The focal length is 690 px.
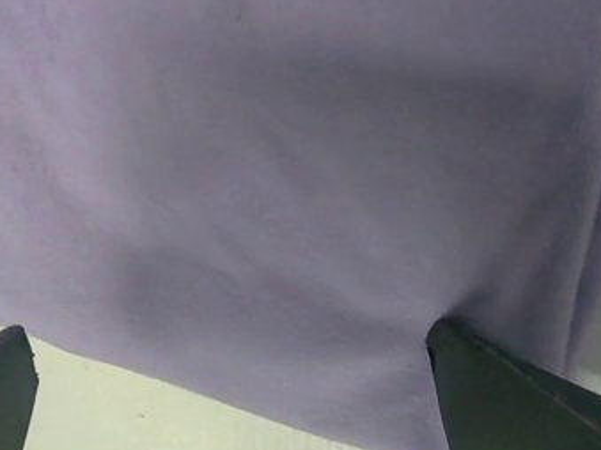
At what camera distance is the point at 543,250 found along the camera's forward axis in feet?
0.45

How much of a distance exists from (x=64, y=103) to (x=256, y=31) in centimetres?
6.9

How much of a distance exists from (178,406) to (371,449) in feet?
0.23

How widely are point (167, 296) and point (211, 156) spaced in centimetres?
5.0

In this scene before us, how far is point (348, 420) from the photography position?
0.589ft

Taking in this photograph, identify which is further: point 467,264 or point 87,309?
point 87,309

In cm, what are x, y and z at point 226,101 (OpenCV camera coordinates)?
(-1.8, -2.9, 16.4)

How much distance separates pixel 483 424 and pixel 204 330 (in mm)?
94

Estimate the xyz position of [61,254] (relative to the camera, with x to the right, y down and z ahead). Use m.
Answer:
(-0.078, 0.009, 0.218)

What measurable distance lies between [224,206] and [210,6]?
0.158ft

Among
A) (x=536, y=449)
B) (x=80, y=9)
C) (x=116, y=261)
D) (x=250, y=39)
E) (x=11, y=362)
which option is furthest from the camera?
(x=116, y=261)

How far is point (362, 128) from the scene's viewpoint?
14.8 centimetres

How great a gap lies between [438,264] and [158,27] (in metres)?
0.09

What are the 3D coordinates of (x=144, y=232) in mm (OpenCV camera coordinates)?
(-45, 2, 194)

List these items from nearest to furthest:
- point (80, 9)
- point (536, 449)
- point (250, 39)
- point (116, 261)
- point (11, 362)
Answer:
point (536, 449)
point (11, 362)
point (250, 39)
point (80, 9)
point (116, 261)

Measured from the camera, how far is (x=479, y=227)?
14.1cm

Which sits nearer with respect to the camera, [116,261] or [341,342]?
[341,342]

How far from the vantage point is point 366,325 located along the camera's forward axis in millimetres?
165

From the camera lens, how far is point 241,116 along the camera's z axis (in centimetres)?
16.3

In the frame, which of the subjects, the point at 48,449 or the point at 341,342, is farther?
the point at 48,449

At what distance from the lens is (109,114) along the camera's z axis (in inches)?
7.29

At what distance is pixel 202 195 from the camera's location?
17.8cm

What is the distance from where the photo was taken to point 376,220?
153 mm
